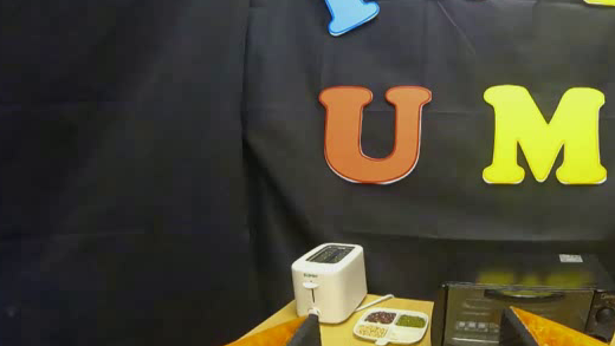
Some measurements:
camera-to-white toaster at (x=330, y=281) distance = 780 mm.
camera range to the electric oven at (x=526, y=298) = 515 mm.
the point at (x=418, y=242) observed depth = 957 mm.
camera range to the point at (x=533, y=242) = 826 mm.
the point at (x=189, y=288) depth (from camera) = 981 mm.
the electric oven at (x=526, y=298) distance from the point at (x=335, y=224) = 607 mm.
the point at (x=593, y=74) camera distance = 770 mm.
the point at (x=593, y=74) to the white toaster at (x=330, y=281) dist = 912 mm.
